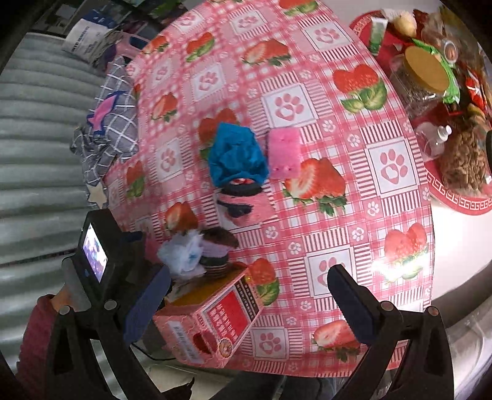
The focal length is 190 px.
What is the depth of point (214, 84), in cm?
29.3
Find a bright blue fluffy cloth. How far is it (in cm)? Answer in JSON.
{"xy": [236, 156], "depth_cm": 24.0}
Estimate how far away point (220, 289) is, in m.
0.22
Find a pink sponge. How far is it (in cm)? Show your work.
Position in the image: (284, 142)
Edge pixels: (268, 153), (300, 153)
Apparent size = 300 - 268 = 32 px
Real size ≈ 4.2 cm
Distance from the camera = focal length × real size / apparent size = 190 × 4.2 / 32 = 24.9 cm
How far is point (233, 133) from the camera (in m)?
0.24
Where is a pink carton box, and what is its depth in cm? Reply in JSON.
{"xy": [204, 325], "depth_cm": 16.2}
